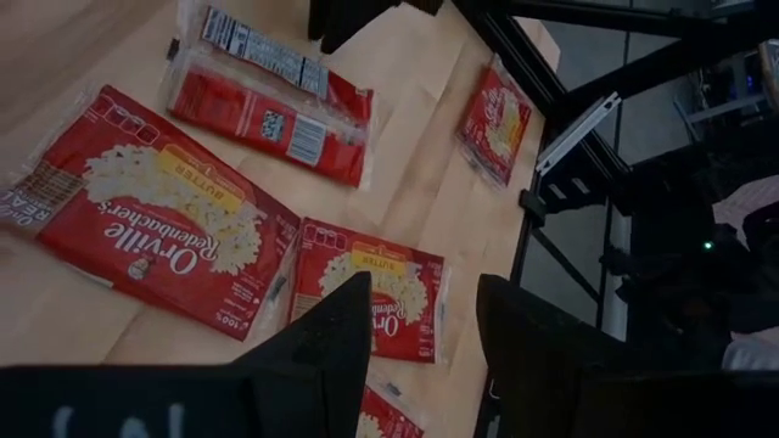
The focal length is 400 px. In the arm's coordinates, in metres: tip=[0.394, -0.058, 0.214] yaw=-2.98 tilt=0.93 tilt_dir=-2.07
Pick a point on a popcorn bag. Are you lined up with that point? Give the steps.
Popcorn bag: pixel (128, 200)
Going straight down, the gripper lands at: (211, 329)
Gap right in the picture ~ -0.062 m
Gap up in the picture ~ 0.074 m
Picture right, in the arm's axes = (cos(yaw), sin(yaw)) = (cos(-2.98), sin(-2.98)) = (-0.987, -0.161)
Picture up, in the arm's axes = (-sin(yaw), cos(yaw)) = (0.161, -0.987)
Move = gap right * picture right + gap up * picture up = -0.062 * (-0.987, -0.161) + 0.074 * (0.161, -0.987) = (0.073, -0.063) m
Goal = tip + move = (0.394, -0.058) + (0.073, -0.063) = (0.467, -0.121) m
Distance to move = sqrt(0.073**2 + (-0.063)**2) = 0.096 m
Lined up (within 0.02 m)? 0.096 >= 0.02, so no
